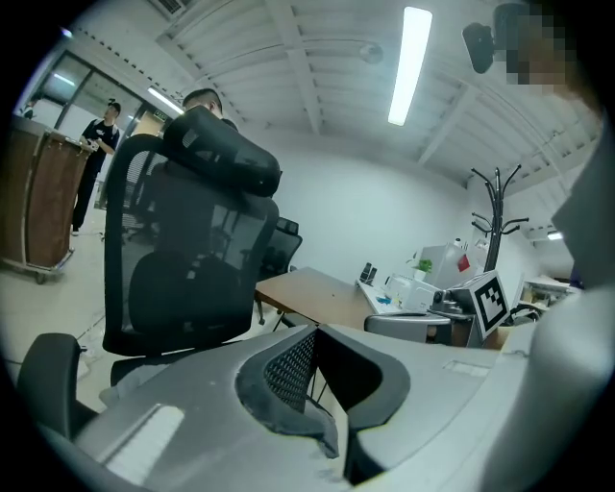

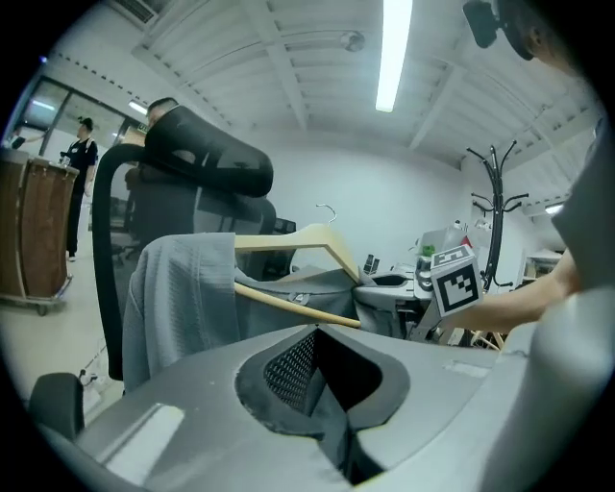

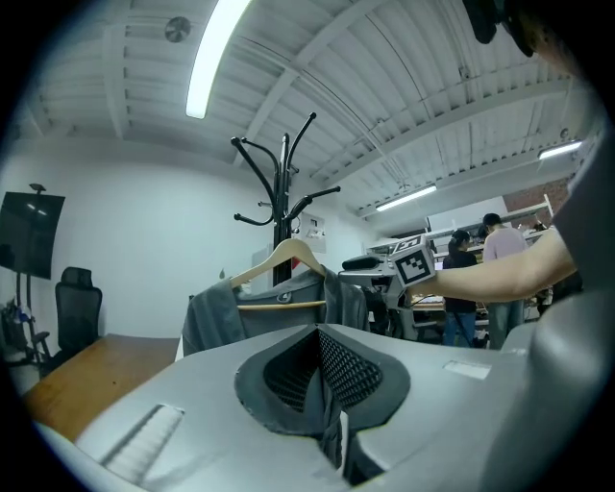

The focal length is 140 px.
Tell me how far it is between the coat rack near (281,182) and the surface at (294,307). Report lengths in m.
0.36 m
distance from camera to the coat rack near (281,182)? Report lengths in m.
0.42 m
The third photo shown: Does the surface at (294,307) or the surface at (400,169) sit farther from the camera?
the surface at (400,169)
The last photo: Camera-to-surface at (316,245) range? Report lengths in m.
2.10 m
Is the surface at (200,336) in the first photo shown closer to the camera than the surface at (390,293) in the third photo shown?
no
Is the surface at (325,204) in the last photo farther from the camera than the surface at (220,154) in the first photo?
yes
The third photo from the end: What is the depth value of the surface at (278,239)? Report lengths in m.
1.79 m
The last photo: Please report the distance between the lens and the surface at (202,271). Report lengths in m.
1.28 m
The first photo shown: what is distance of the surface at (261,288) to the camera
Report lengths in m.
0.55 m
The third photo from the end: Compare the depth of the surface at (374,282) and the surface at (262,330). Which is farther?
the surface at (374,282)
